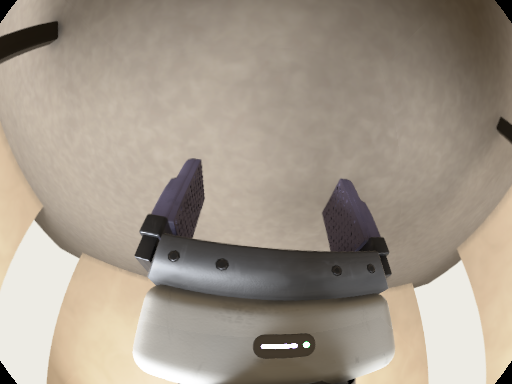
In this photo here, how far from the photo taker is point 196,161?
0.370ft

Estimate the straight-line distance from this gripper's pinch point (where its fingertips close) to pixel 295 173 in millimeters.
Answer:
417

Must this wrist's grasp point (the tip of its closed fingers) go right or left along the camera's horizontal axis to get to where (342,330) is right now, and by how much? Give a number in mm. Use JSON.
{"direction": "right", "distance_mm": 19}

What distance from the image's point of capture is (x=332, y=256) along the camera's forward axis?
0.067 meters

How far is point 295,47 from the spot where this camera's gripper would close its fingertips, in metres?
0.353

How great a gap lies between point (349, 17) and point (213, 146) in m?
0.472

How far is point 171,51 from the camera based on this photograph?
11.89 inches

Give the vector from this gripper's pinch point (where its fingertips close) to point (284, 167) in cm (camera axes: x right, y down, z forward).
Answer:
(7.2, -6.8, 38.8)

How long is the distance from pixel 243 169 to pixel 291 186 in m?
0.158

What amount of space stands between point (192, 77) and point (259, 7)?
0.716ft

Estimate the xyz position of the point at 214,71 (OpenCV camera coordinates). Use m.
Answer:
(-0.092, -0.268, 0.343)

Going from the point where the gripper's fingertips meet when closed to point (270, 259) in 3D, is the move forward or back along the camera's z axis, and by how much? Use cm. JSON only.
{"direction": "back", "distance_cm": 6.7}

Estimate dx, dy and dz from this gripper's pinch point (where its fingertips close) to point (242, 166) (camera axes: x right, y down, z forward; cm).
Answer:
(-4.8, -7.1, 39.2)

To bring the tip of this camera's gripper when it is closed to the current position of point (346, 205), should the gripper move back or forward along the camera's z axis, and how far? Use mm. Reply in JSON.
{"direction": "back", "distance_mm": 23}

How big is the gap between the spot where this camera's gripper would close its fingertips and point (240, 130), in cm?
35.4

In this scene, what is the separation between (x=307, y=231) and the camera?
72.9cm

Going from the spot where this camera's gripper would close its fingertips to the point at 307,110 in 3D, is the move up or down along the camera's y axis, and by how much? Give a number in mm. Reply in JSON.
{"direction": "up", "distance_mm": 192}

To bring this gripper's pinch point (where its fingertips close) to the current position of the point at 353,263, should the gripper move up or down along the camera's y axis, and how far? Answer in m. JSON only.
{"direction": "down", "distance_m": 0.032}

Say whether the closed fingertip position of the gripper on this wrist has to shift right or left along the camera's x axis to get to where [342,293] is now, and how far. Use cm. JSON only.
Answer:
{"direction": "right", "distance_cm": 2.2}

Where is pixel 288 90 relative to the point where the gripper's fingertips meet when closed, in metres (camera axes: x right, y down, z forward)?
(0.064, -0.227, 0.239)
